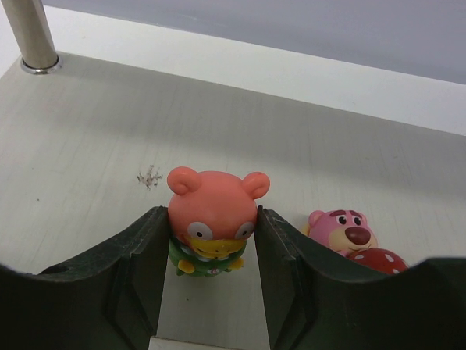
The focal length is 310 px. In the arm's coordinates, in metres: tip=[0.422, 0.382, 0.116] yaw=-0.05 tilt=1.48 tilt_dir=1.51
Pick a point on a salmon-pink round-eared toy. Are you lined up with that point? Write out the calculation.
Salmon-pink round-eared toy: pixel (210, 204)
Where the gripper would land if it went straight down: (208, 202)
Error right in the picture ≈ -0.002 m
Error up in the picture ≈ -0.012 m
Picture right, in the arm's axes = (cos(yaw), sin(yaw)) = (cos(-0.05), sin(-0.05)) = (0.999, -0.050)
Picture up, in the arm's axes = (-sin(yaw), cos(yaw)) = (0.050, 0.999)
Move = error right × picture right + error up × picture up = -0.002 × (0.999, -0.050) + (-0.012) × (0.050, 0.999) = (-0.003, -0.012) m
New position = tip + move = (0.422, 0.382) + (-0.003, -0.012) = (0.419, 0.370) m
Distance to move = √((-0.003)² + (-0.012)²) = 0.012 m
Lined up (within 0.02 m)? 0.012 < 0.02, so yes
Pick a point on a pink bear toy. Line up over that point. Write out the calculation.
Pink bear toy: pixel (341, 227)
Where the gripper would land if it went straight down: (208, 202)
Error right in the picture ≈ 0.069 m
Error up in the picture ≈ -0.007 m
Picture right, in the arm's axes = (cos(yaw), sin(yaw)) = (cos(-0.05), sin(-0.05)) = (0.999, -0.050)
Picture up, in the arm's axes = (-sin(yaw), cos(yaw)) = (0.050, 0.999)
Move = error right × picture right + error up × picture up = 0.069 × (0.999, -0.050) + (-0.007) × (0.050, 0.999) = (0.069, -0.010) m
New position = tip + move = (0.422, 0.382) + (0.069, -0.010) = (0.491, 0.372) m
Distance to move = √(0.069² + (-0.010)²) = 0.070 m
Lined up before moving (within 0.02 m)? 0.070 ≥ 0.02, so no
